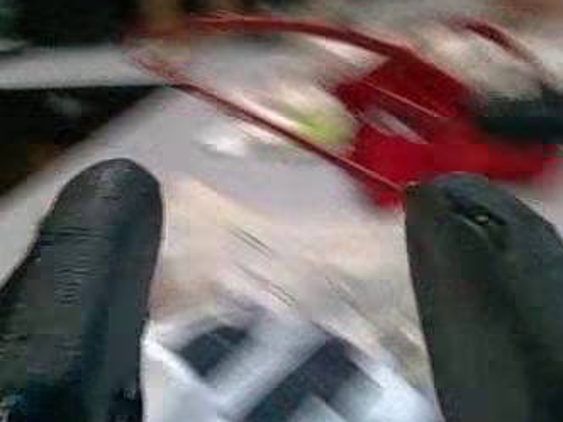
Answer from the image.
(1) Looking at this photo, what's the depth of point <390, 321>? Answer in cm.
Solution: 47.8 cm
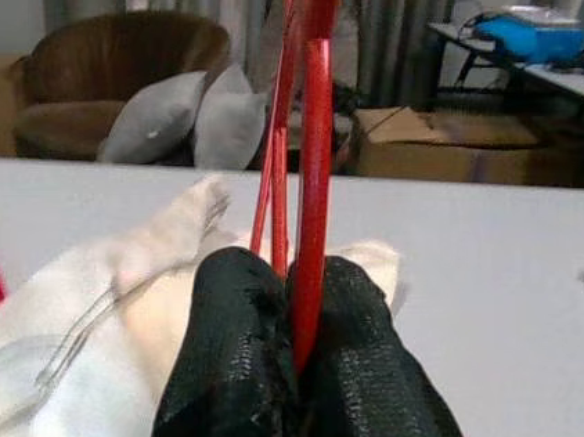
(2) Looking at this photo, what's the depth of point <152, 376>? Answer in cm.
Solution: 23.4 cm
